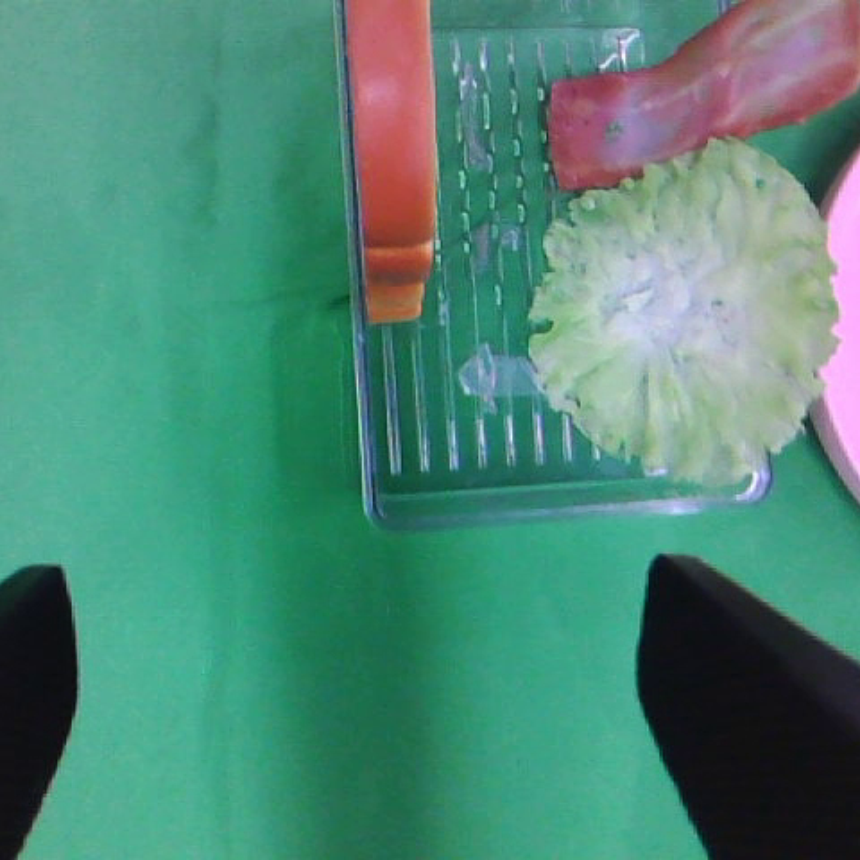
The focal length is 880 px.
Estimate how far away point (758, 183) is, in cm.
28.6
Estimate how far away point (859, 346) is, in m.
0.34
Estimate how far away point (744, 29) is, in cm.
29.1
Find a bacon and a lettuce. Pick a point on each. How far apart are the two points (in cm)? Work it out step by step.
Bacon: at (771, 63), depth ≈ 28.2 cm
Lettuce: at (683, 312), depth ≈ 31.9 cm
Difference in the image plane ≈ 7.7 cm
Depth difference = 31.9 - 28.2 = 3.7 cm
Straight-line distance = sqrt(difference in the image plane^2 + depth difference^2) = sqrt(7.7^2 + 3.7^2) = 8.5 cm
